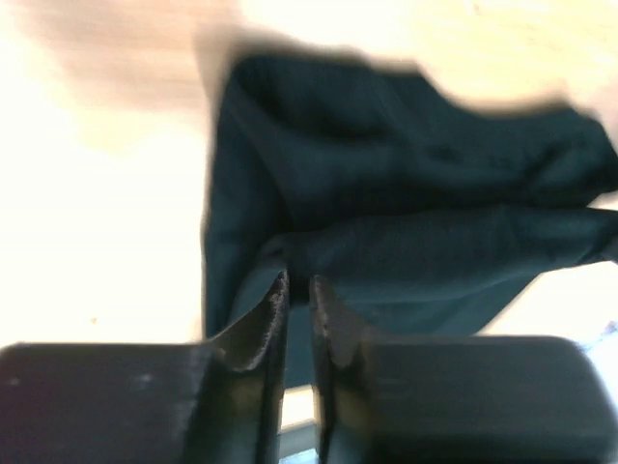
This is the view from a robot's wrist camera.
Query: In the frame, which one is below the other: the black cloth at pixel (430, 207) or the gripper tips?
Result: the gripper tips
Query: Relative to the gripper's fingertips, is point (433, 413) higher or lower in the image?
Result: lower
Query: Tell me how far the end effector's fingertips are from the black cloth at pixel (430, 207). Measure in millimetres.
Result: 111
